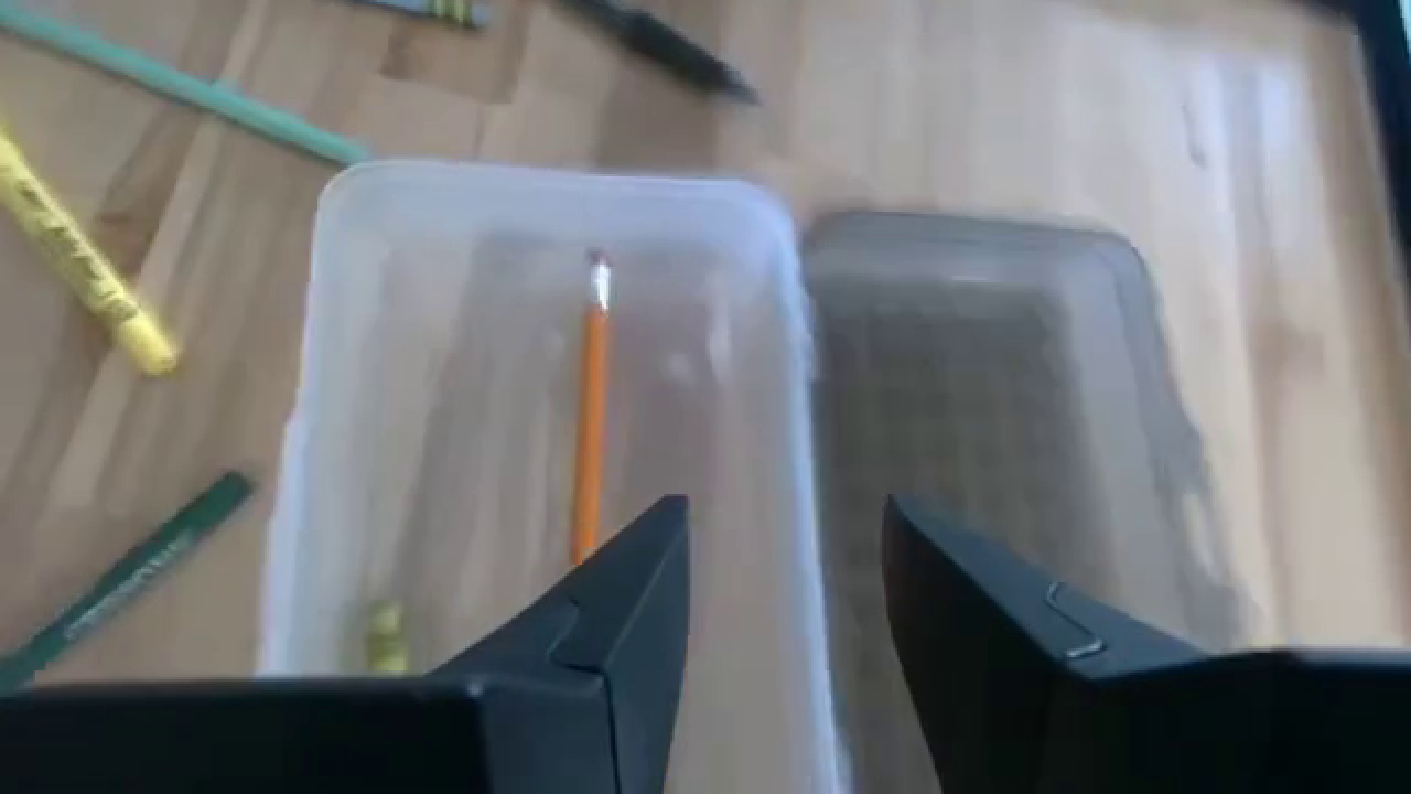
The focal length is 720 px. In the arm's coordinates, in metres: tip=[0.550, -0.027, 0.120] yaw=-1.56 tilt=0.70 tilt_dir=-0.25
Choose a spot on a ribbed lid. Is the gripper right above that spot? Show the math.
Ribbed lid: at (995, 420)
Spot straight below the gripper: (670, 575)
Gap right in the image ~ 0.115 m
Gap up in the image ~ 0.056 m
Image right, in the arm's axes = (cos(yaw), sin(yaw)) = (cos(-1.56), sin(-1.56)) = (0.011, -1.000)
Image up, in the arm's axes = (-sin(yaw), cos(yaw)) = (1.000, 0.011)
Move = gap right * image right + gap up * image up = 0.115 * (0.011, -1.000) + 0.056 * (1.000, 0.011) = (0.057, -0.114) m
New position = tip + move = (0.550, -0.027) + (0.057, -0.114) = (0.607, -0.141) m
Distance to move = sqrt(0.057**2 + (-0.114)**2) = 0.127 m
Lined up (within 0.02 m)? 0.127 >= 0.02, so no
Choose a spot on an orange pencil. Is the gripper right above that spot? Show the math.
Orange pencil: at (589, 420)
Spot straight below the gripper: (670, 575)
Gap right in the image ~ -0.027 m
Gap up in the image ~ 0.046 m
Image right, in the arm's axes = (cos(yaw), sin(yaw)) = (cos(-1.56), sin(-1.56)) = (0.011, -1.000)
Image up, in the arm's axes = (-sin(yaw), cos(yaw)) = (1.000, 0.011)
Move = gap right * image right + gap up * image up = -0.027 * (0.011, -1.000) + 0.046 * (1.000, 0.011) = (0.046, 0.028) m
New position = tip + move = (0.550, -0.027) + (0.046, 0.028) = (0.596, 0.001) m
Distance to move = sqrt(0.046**2 + 0.028**2) = 0.054 m
Lined up (within 0.02 m)? 0.054 >= 0.02, so no
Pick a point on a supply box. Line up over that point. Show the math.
Supply box: at (353, 398)
Spot straight below the gripper: (670, 575)
Gap right in the image ~ -0.094 m
Gap up in the image ~ 0.048 m
Image right, in the arm's axes = (cos(yaw), sin(yaw)) = (cos(-1.56), sin(-1.56)) = (0.011, -1.000)
Image up, in the arm's axes = (-sin(yaw), cos(yaw)) = (1.000, 0.011)
Move = gap right * image right + gap up * image up = -0.094 * (0.011, -1.000) + 0.048 * (1.000, 0.011) = (0.047, 0.095) m
New position = tip + move = (0.550, -0.027) + (0.047, 0.095) = (0.597, 0.068) m
Distance to move = sqrt(0.047**2 + 0.095**2) = 0.106 m
Lined up to begin with (within 0.02 m)? 0.106 >= 0.02, so no
